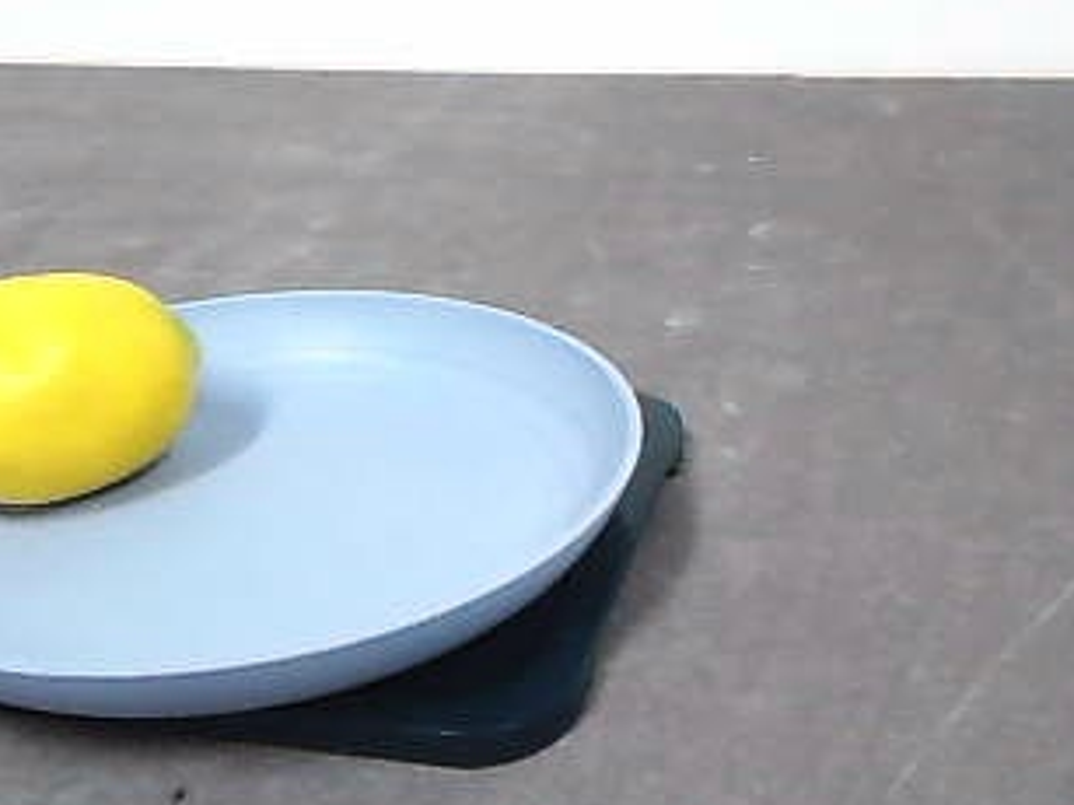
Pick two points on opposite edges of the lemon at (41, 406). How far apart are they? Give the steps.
True span ≈ 5.7 cm
Edges: (41, 274), (41, 502)
Span in pixels = 502 - 274 = 228 px
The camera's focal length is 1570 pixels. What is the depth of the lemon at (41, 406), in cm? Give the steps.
Distance from the camera = focal length · true span / span in pixels = 1570 · 5.7 / 228 = 39.2 cm
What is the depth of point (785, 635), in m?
0.364
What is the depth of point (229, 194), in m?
0.633
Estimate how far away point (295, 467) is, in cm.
42.3
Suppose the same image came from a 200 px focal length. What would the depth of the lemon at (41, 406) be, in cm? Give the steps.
Distance from the camera = focal length · true span / span in pixels = 200 · 5.7 / 228 = 5.0 cm
